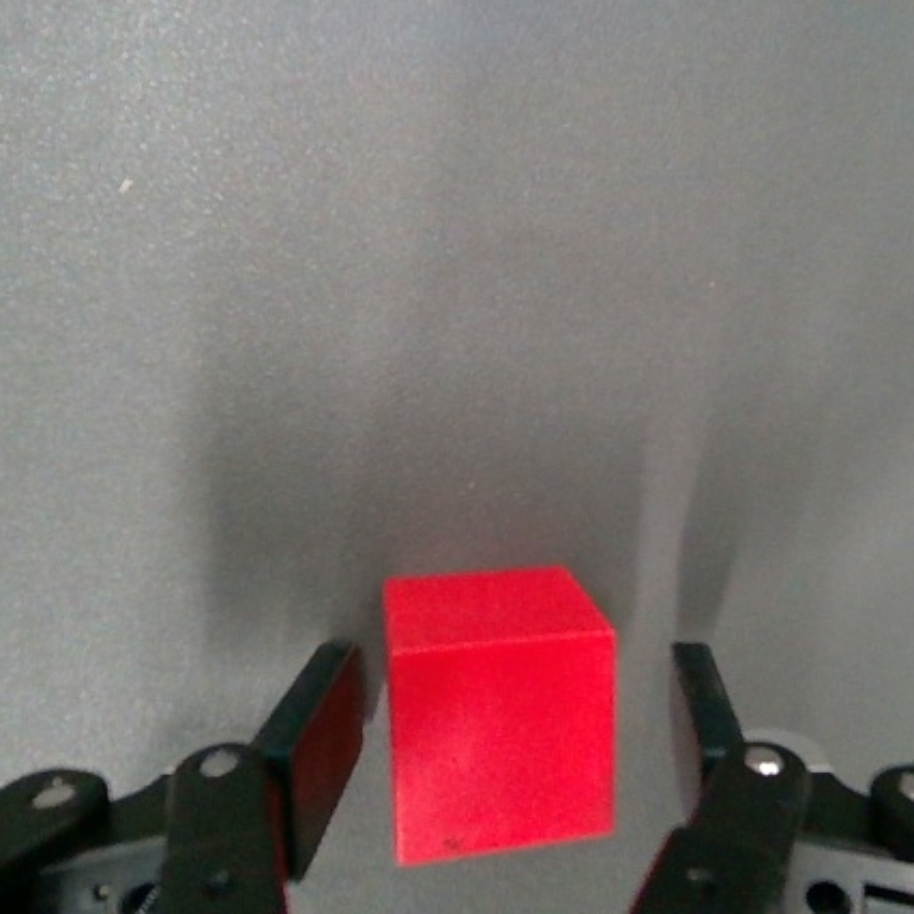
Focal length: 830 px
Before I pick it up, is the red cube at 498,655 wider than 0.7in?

yes

